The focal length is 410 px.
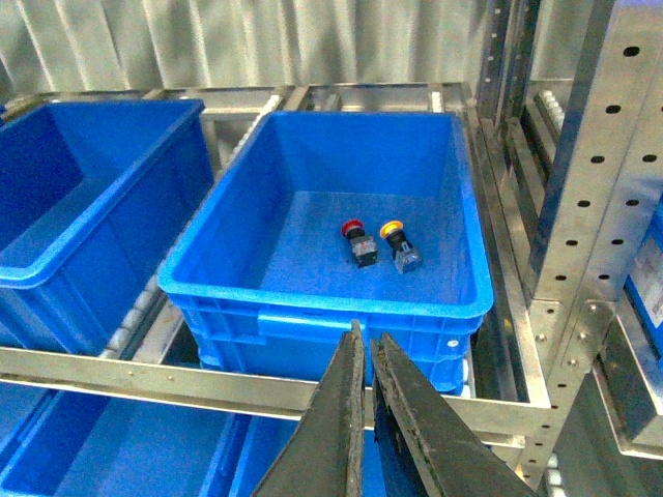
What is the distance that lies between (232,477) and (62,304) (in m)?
0.446

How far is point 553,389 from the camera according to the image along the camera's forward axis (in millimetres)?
597

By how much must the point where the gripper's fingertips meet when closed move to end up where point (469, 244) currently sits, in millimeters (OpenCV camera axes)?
(131, -31, 313)

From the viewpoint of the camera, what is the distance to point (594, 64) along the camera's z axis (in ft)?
1.074

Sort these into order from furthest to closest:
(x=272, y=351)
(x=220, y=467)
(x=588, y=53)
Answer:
(x=220, y=467)
(x=272, y=351)
(x=588, y=53)

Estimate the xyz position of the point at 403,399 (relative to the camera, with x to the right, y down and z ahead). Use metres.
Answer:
(0.013, 0.026, 0.074)

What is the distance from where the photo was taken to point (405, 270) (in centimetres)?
62.8

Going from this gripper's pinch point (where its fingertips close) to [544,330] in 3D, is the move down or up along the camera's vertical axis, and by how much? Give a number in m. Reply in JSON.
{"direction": "down", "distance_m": 0.077}

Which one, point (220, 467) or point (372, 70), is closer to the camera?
point (220, 467)

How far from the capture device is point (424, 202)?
772 millimetres

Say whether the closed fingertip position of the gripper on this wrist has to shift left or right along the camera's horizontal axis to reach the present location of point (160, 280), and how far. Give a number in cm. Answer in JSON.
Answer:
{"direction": "left", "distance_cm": 18.2}

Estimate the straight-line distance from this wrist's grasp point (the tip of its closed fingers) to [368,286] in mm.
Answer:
513

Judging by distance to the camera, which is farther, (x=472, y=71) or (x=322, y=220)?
(x=472, y=71)

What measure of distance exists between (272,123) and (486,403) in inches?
21.66

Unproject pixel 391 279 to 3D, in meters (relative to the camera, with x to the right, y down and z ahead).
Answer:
(0.089, 0.038, 0.620)

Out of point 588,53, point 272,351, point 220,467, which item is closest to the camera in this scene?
point 588,53

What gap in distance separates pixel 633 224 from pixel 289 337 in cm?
36.5

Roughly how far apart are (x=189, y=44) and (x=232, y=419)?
0.965 m

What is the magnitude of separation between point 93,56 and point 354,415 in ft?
4.676

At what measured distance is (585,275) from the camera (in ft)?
1.520

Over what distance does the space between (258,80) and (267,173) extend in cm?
54.8

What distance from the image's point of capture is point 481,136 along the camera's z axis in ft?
3.102

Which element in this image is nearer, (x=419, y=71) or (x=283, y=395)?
(x=283, y=395)

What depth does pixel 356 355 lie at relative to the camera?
87 mm

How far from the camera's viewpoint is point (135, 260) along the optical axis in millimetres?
617

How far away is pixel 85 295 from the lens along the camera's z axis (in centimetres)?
51.5

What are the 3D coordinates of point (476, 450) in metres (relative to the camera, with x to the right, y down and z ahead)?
(0.022, 0.030, 0.063)
